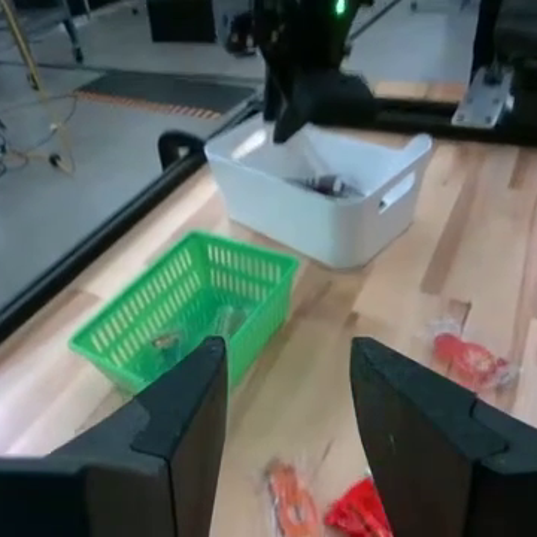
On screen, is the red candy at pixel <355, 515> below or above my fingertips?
Below.
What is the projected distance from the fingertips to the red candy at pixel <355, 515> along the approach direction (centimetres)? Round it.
11 cm.
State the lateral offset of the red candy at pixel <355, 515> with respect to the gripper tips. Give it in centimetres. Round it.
Right: 5 cm.
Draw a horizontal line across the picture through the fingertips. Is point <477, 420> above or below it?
Below.
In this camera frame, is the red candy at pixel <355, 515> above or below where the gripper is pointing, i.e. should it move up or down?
Down.
